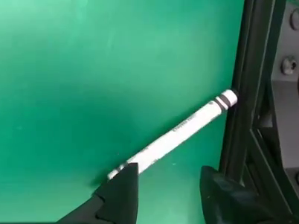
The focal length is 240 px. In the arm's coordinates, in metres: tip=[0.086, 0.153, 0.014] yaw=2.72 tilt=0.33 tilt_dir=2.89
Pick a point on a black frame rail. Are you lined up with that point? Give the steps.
Black frame rail: pixel (262, 112)
Going straight down, the gripper lands at: (156, 164)
Gap right in the image: about 0.052 m
Gap up in the image: about 0.026 m
Image right, in the arm's axes = (cos(yaw), sin(yaw)) = (cos(2.72), sin(2.72)) = (-0.912, 0.409)
Image up, in the arm's axes = (-sin(yaw), cos(yaw)) = (-0.409, -0.912)
Move = gap right * image right + gap up * image up = 0.052 * (-0.912, 0.409) + 0.026 * (-0.409, -0.912) = (-0.058, -0.002) m
Goal = tip + move = (0.086, 0.153) + (-0.058, -0.002) = (0.028, 0.151) m
Distance to move = sqrt((-0.058)^2 + (-0.002)^2) = 0.058 m
Lined up (within 0.02 m)? 0.058 >= 0.02, so no
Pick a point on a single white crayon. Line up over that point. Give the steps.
Single white crayon: pixel (173, 138)
Going straight down, the gripper lands at: (156, 164)
Gap right in the image: about 0.008 m
Gap up in the image: about 0.014 m
Image right, in the arm's axes = (cos(yaw), sin(yaw)) = (cos(2.72), sin(2.72)) = (-0.912, 0.409)
Image up, in the arm's axes = (-sin(yaw), cos(yaw)) = (-0.409, -0.912)
Move = gap right * image right + gap up * image up = 0.008 * (-0.912, 0.409) + 0.014 * (-0.409, -0.912) = (-0.013, -0.009) m
Goal = tip + move = (0.086, 0.153) + (-0.013, -0.009) = (0.073, 0.144) m
Distance to move = sqrt((-0.013)^2 + (-0.009)^2) = 0.016 m
Already lined up (within 0.02 m)? 0.016 < 0.02, so yes
